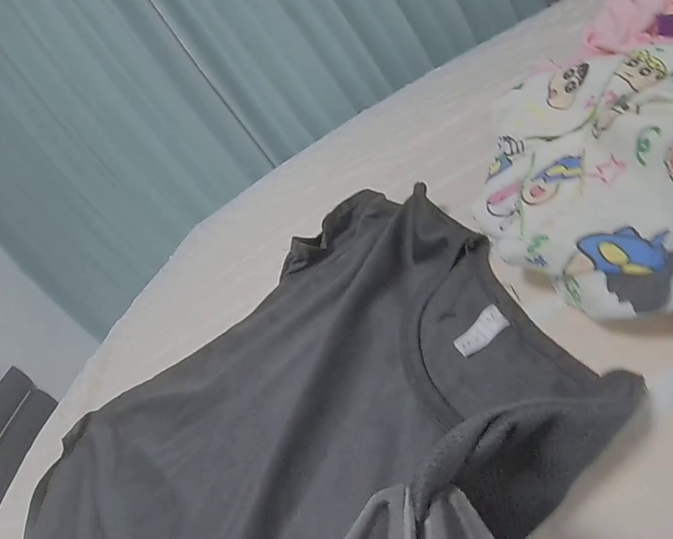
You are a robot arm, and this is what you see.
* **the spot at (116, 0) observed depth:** 4.5 ft
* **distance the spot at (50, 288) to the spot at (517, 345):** 8.9 ft
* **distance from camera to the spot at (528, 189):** 0.7 ft
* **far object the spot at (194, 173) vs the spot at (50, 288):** The spot at (50, 288)
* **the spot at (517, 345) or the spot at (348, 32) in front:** The spot at (517, 345)
